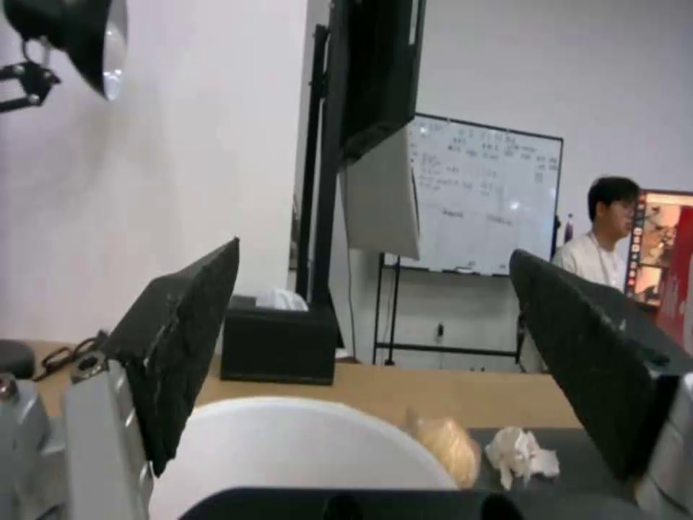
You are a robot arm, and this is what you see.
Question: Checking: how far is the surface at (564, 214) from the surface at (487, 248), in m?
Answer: 0.83 meters

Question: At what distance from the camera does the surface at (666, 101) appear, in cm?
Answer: The depth is 331 centimeters.

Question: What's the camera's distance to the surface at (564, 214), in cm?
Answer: I'd estimate 323 centimeters.

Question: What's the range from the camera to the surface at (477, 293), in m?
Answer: Its depth is about 3.21 meters.

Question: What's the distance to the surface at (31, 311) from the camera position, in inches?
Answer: Its depth is about 26 inches.

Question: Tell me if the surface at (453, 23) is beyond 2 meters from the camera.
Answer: yep

